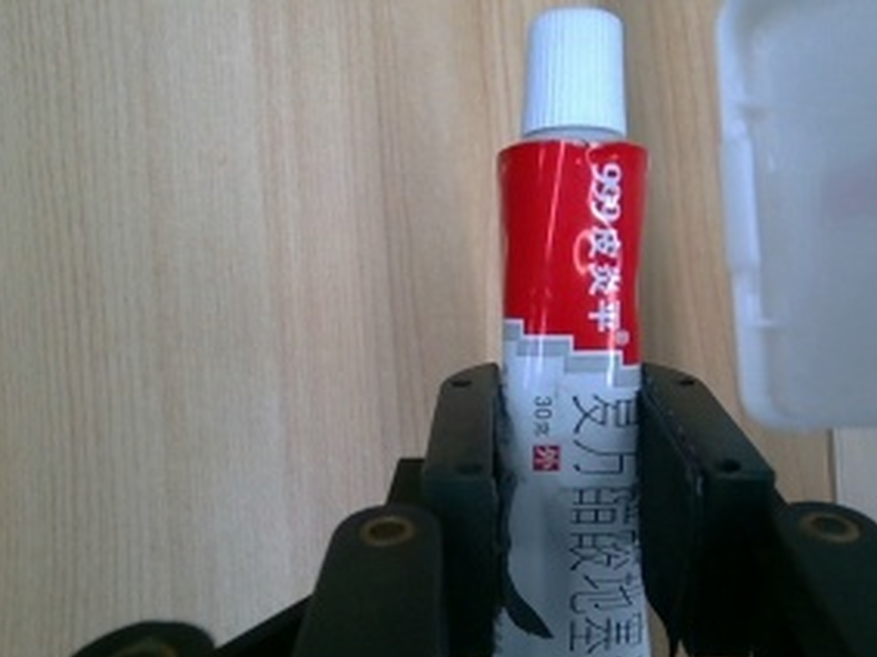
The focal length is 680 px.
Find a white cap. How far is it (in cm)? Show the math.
Location: (577, 48)
Endpoints: (528, 71), (621, 71)
Size in the image = 621 − 528 = 93 px
Real size ≈ 1.3 cm
Depth = focal length × real size ÷ size in the image = 680 × 1.3 ÷ 93 = 9.5 cm
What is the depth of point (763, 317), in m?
0.101
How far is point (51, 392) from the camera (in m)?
0.149
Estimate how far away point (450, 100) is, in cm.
15.5
